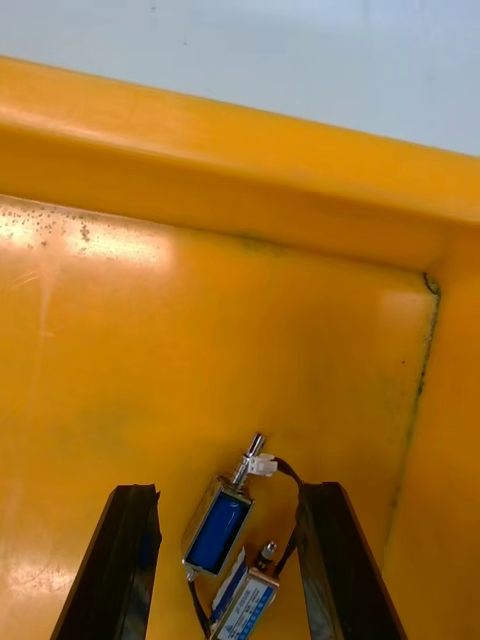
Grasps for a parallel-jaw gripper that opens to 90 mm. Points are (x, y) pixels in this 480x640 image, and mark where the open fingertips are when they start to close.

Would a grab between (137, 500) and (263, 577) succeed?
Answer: No

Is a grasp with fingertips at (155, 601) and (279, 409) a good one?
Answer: Yes

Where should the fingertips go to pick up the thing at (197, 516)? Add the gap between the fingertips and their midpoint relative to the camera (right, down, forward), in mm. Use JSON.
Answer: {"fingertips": [[157, 593], [278, 420]], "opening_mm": 83, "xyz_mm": [-5, 77, 152]}

